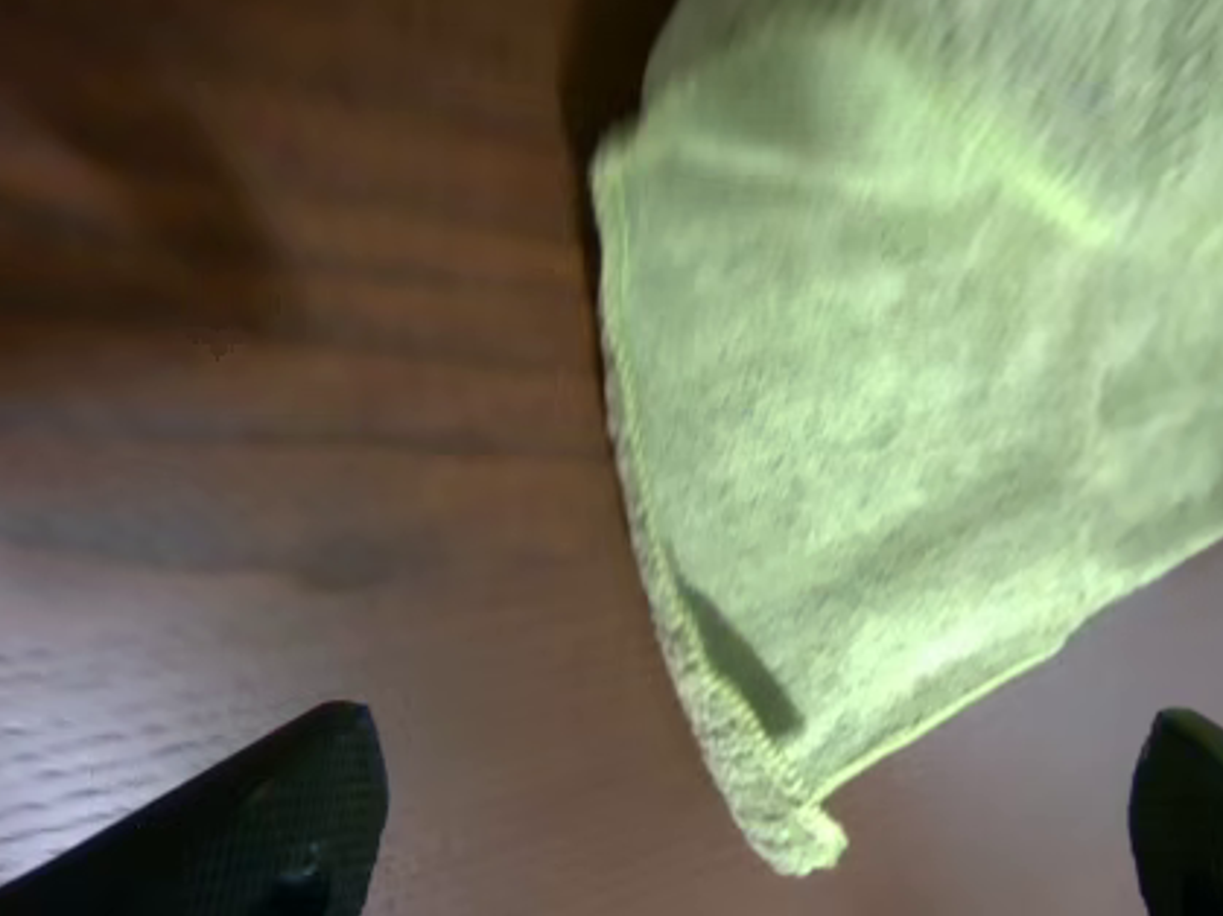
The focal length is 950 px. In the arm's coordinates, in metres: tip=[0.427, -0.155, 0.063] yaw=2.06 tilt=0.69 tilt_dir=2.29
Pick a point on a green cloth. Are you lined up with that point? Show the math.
Green cloth: pixel (1107, 371)
Going straight down, the gripper lands at: (449, 519)
Gap right in the image ≈ 0.177 m
Gap up in the image ≈ -0.001 m
Image right, in the arm's axes = (cos(yaw), sin(yaw)) = (cos(2.06), sin(2.06)) = (-0.470, 0.883)
Image up, in the arm's axes = (-sin(yaw), cos(yaw)) = (-0.883, -0.470)
Move = gap right × image right + gap up × image up = 0.177 × (-0.470, 0.883) + (-0.001) × (-0.883, -0.470) = (-0.082, 0.157) m
New position = tip + move = (0.427, -0.155) + (-0.082, 0.157) = (0.345, 0.002) m
Distance to move = √((-0.082)² + 0.157²) = 0.177 m
Lined up (within 0.02 m)? 0.177 ≥ 0.02, so no
